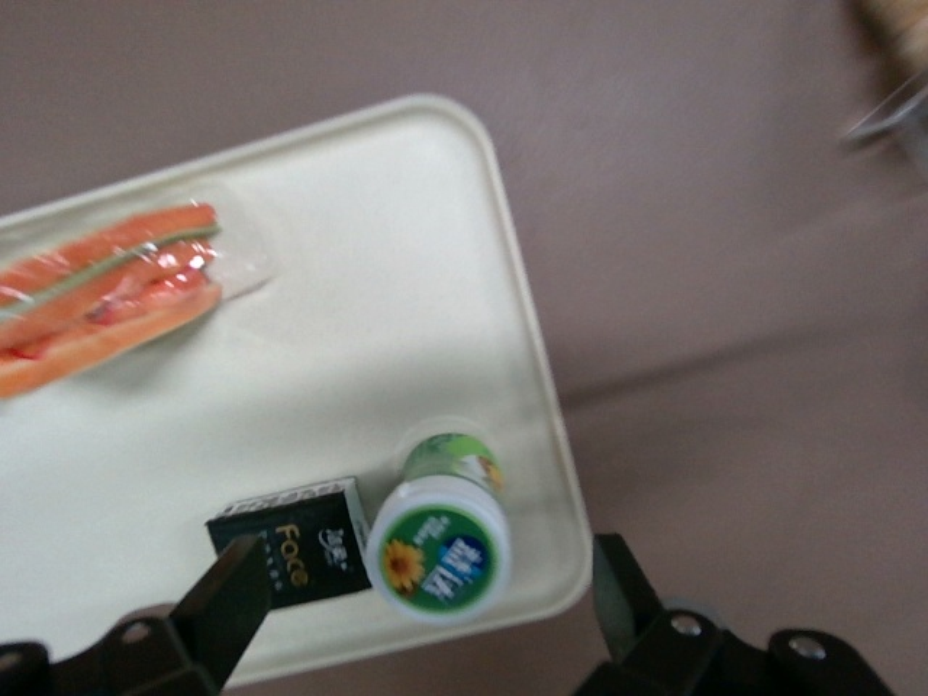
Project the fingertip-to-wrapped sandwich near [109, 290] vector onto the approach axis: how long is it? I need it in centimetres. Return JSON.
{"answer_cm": 7.6}
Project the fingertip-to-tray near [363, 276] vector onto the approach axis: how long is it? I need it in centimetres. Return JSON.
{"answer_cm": 13.5}
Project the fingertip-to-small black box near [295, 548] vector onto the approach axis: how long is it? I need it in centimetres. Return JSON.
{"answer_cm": 11.0}
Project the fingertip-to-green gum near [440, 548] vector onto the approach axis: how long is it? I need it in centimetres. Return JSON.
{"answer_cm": 5.3}
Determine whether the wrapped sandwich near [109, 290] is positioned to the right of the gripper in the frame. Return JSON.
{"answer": false}
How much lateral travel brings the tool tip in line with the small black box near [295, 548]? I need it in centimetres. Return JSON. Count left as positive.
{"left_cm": 7.6}
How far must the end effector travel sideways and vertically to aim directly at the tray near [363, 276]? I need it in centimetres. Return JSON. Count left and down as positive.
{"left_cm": 4.5, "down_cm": -7.3}
